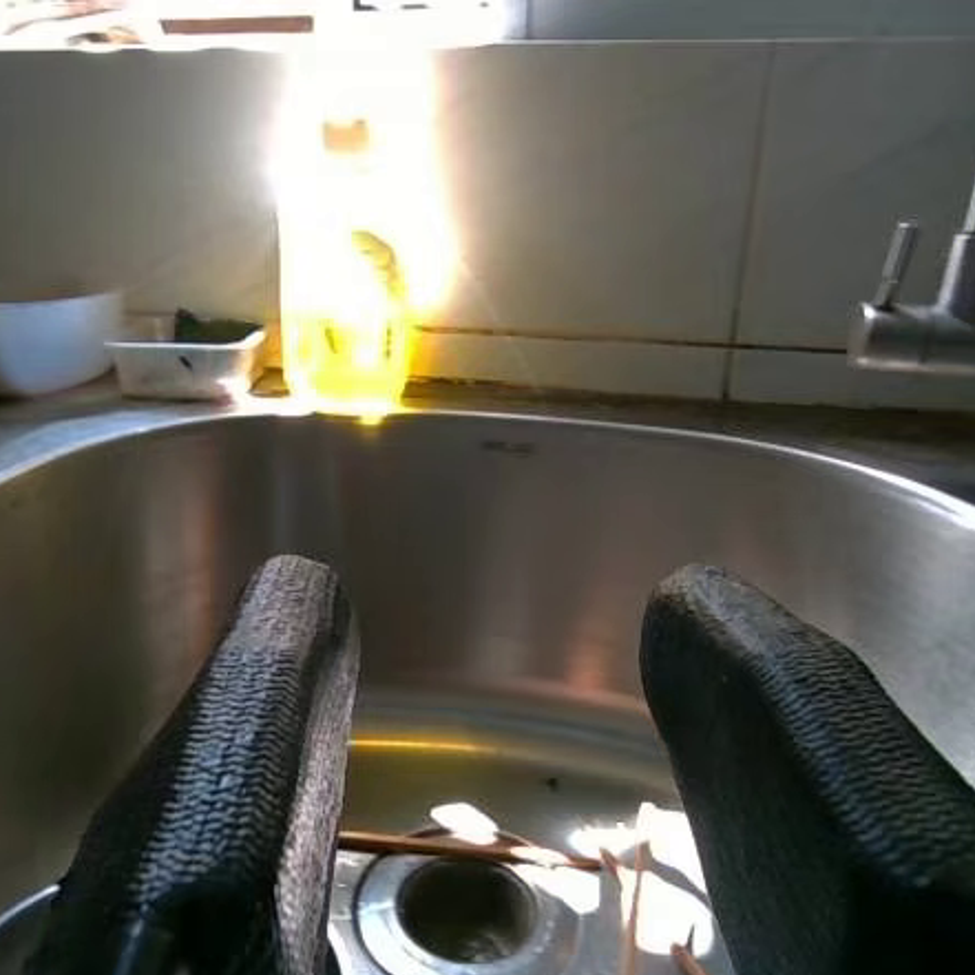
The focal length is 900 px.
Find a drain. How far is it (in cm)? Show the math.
Pixel: (458, 929)
Endpoints: (357, 924), (576, 937)
Size in the image = √((576 - 357)² + (937 - 924)²) = 219 px
Physical size ≈ 10.6 cm
Distance from the camera = focal length × physical size / size in the image = 900 × 10.6 / 219 = 43.6 cm
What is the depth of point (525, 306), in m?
0.541
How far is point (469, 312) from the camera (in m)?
0.550
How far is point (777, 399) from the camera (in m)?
0.526
